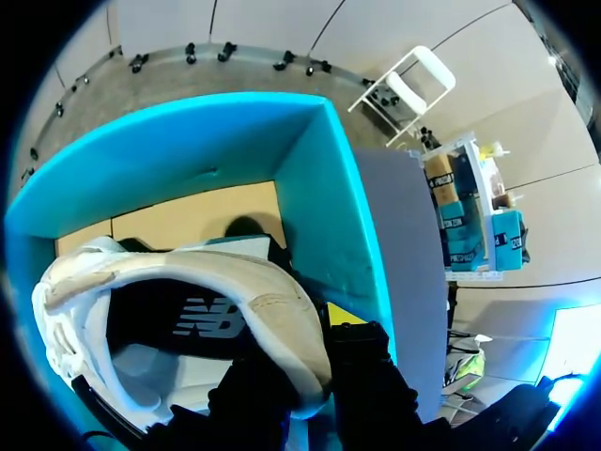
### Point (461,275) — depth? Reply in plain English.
90.9cm.

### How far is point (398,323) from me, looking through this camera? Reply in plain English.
The camera is 28.0cm from point (398,323).

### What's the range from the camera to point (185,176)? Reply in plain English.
It's 13.9cm away.

